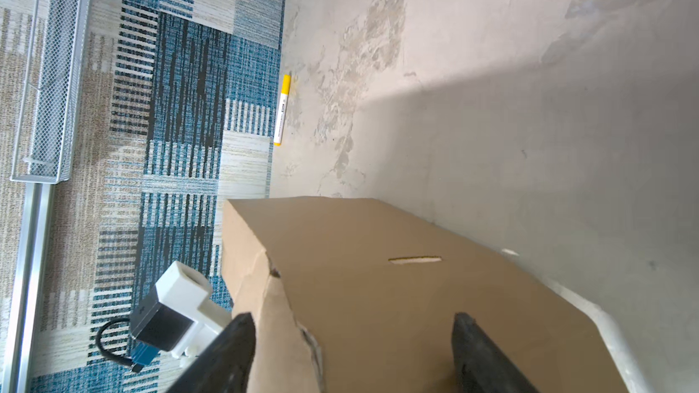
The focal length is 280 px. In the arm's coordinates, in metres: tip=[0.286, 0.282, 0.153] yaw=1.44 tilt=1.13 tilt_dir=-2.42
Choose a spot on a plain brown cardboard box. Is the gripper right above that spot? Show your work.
Plain brown cardboard box: at (354, 317)
Going straight down, the gripper lands at: (381, 326)
Gap right in the picture ≈ -0.008 m
Gap up in the picture ≈ 0.001 m
Picture right, in the arm's axes = (cos(yaw), sin(yaw)) = (cos(1.44), sin(1.44)) = (0.130, 0.991)
Picture up, in the arm's axes = (-sin(yaw), cos(yaw)) = (-0.991, 0.130)
Move = gap right * picture right + gap up * picture up = -0.008 * (0.130, 0.991) + 0.001 * (-0.991, 0.130) = (-0.002, -0.008) m
New position = tip + move = (0.286, 0.282) + (-0.002, -0.008) = (0.284, 0.274) m
Length of the move = sqrt((-0.002)^2 + (-0.008)^2) = 0.008 m
Lined up (within 0.02 m)? 0.008 < 0.02, so yes
